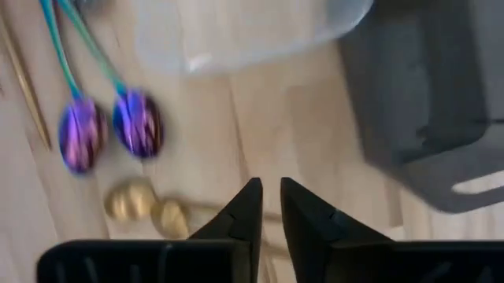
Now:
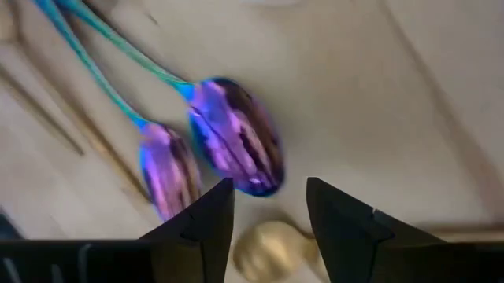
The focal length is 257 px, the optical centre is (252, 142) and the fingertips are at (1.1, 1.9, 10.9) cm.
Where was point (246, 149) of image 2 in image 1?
[145, 132]
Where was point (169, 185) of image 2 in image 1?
[84, 139]
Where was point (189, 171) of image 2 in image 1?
[100, 133]
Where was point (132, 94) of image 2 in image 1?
[78, 71]
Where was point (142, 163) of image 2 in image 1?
[64, 118]
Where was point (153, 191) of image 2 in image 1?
[67, 140]
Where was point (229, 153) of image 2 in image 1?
[135, 132]
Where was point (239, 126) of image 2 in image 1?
[146, 120]
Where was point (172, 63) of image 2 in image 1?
[118, 68]
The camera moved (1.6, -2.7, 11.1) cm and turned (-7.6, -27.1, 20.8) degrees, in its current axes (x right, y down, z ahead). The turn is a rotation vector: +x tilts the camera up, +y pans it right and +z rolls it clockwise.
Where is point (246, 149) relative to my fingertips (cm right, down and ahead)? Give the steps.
In image 1: (145, 132)
Lens distortion: small
Without the rotation = (145, 132) rotated by (7.6, 27.1, -20.8) degrees = (267, 115)
Disparity in y = 115 - 149 = -34 px
Pixels from centre = 115 - 142 = -27 px
Depth = (focal length * move down - pixels from centre * move ahead) / disparity = (257 * (-2.7) - (-27) * 11.1) / (-34) = (-693.9 - (-299.7)) / (-34) = -394.2 / (-34) = 11.6 cm
Right of the camera = (x - centre x) * depth / focal length = (246 - 252) * 11.6 / 257 = -0.3 cm
Down from the camera = (y - centre y) * depth / focal length = (149 - 142) * 11.6 / 257 = 0.3 cm
Offset = (right, down, depth) - fingertips = (-0.3, 0.3, 11.6) - (1.1, 1.9, 10.9) = (-1.4, -1.6, 0.7) cm
Between the fingers? maybe
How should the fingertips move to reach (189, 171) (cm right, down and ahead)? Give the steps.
In image 1: (100, 133)
Lens distortion: small
Without the rotation = (100, 133) rotated by (7.6, 27.1, -20.8) degrees = (234, 129)
Disparity in x = 234 - 189 = 45 px
Pixels from centre = 234 - 252 = -18 px
Depth = (focal length * move right - pixels from centre * move ahead) / disparity = (257 * 1.6 - (-18) * 11.1) / 45 = (411.2 - (-199.8)) / 45 = 611 / 45 = 13.6 cm
Right of the camera = (x - centre x) * depth / focal length = (189 - 252) * 13.6 / 257 = -3.3 cm
Down from the camera = (y - centre y) * depth / focal length = (171 - 142) * 13.6 / 257 = 1.5 cm
Offset = (right, down, depth) - fingertips = (-3.3, 1.5, 13.6) - (1.1, 1.9, 10.9) = (-4.4, -0.4, 2.7) cm
Between the fingers? no
